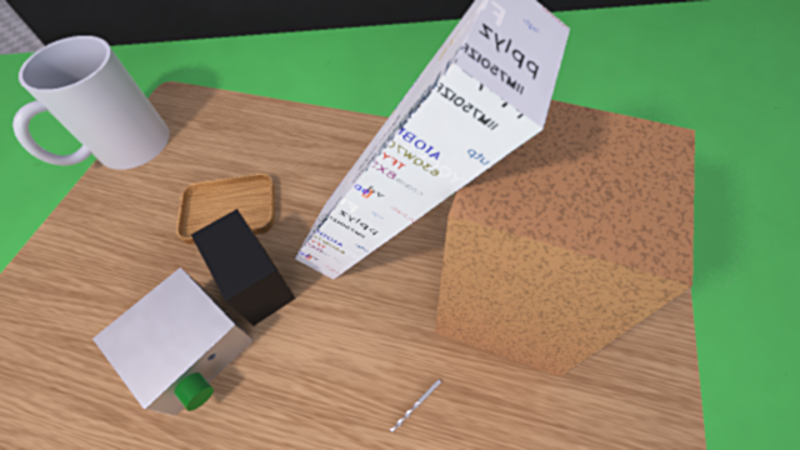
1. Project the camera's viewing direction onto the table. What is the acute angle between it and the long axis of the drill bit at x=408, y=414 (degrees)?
50 deg
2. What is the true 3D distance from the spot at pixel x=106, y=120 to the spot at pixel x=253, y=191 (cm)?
14.5 cm
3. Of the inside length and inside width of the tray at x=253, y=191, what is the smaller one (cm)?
6.1 cm
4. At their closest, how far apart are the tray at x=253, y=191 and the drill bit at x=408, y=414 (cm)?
20.1 cm
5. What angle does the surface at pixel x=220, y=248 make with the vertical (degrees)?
90 deg
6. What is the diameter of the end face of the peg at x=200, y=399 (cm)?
2.0 cm
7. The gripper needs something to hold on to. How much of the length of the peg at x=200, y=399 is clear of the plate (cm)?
1.5 cm
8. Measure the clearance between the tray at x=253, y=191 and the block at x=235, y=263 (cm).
0.9 cm
